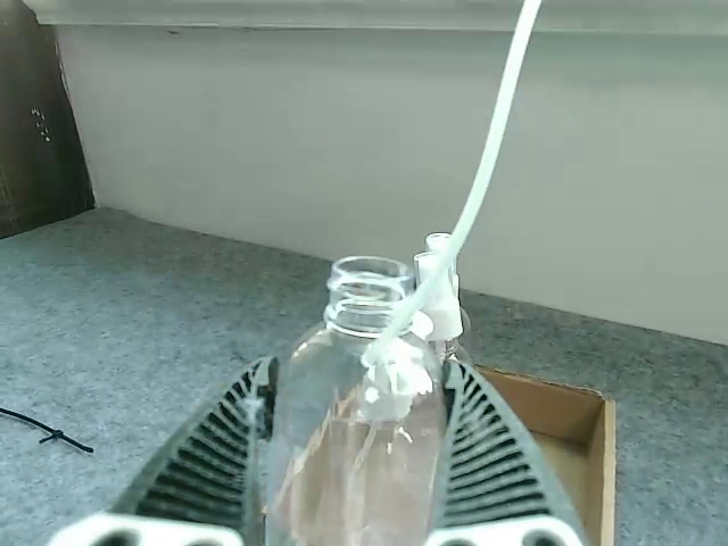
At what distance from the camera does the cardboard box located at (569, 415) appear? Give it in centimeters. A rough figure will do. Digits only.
33
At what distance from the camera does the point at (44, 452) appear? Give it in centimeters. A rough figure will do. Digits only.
33
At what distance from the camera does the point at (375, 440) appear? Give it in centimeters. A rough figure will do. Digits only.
11
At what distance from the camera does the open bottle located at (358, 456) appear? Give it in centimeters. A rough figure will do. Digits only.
11
